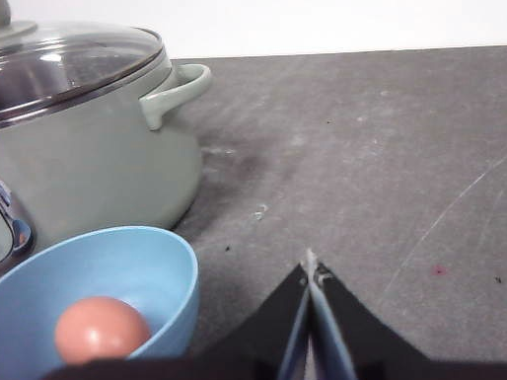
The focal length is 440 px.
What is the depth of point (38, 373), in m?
0.24
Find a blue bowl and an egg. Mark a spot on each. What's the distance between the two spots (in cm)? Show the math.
Blue bowl: at (144, 266), depth ≈ 29.1 cm
Egg: at (99, 327), depth ≈ 23.7 cm
Gap across the image ≈ 2.3 cm
Depth gap = 29.1 - 23.7 = 5.4 cm
Straight-line distance = √(gap across the image² + depth gap²) = √(2.3² + 5.4²) = 5.9 cm
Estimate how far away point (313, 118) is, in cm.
54.3
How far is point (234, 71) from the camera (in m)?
0.74
